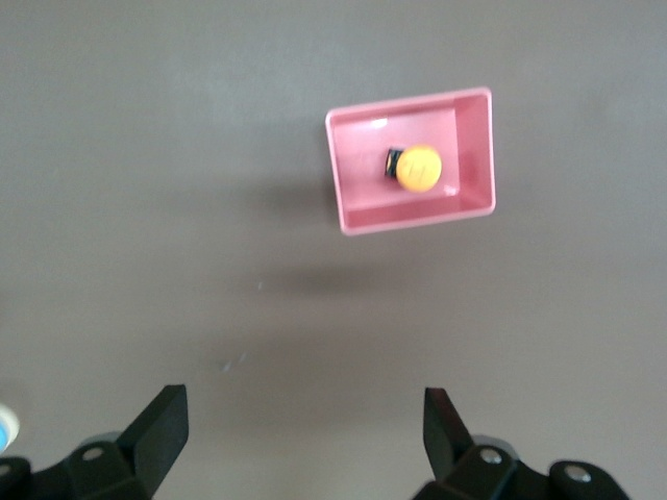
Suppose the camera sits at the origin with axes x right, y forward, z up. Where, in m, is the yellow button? [0.072, 0.346, 0.075]
